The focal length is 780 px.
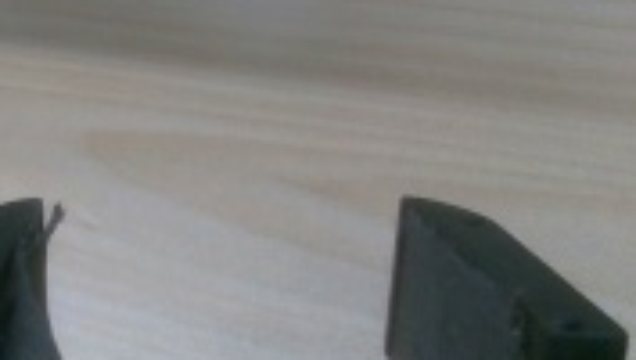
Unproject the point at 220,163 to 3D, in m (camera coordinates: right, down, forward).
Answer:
(-0.021, -0.003, 0.164)

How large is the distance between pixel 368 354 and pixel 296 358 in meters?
0.01

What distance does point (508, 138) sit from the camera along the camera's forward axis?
16.9cm

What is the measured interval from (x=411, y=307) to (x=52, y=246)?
8.3cm

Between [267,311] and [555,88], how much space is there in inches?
3.02

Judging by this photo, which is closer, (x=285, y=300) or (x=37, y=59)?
(x=285, y=300)

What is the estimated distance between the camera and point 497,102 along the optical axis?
0.17 m

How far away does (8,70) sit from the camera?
17.7 cm

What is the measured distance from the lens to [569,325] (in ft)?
0.25

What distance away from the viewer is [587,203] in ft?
0.53

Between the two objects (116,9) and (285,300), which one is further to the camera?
(116,9)

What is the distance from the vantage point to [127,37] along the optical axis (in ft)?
0.60

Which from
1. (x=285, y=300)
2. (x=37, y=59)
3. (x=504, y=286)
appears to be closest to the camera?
(x=504, y=286)

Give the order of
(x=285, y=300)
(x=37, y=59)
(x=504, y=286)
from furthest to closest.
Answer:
(x=37, y=59) > (x=285, y=300) > (x=504, y=286)

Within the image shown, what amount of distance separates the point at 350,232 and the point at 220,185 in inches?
1.10

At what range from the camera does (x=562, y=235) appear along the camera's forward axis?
0.514 feet

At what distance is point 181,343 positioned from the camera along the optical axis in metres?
0.14

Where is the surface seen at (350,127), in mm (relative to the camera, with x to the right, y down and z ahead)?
(6, -11, 169)

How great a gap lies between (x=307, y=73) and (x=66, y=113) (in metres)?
0.06

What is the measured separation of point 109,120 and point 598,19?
10.8cm

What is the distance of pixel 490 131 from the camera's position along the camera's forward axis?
16.9 centimetres

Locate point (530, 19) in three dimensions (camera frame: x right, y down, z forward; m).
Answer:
(0.044, -0.035, 0.185)
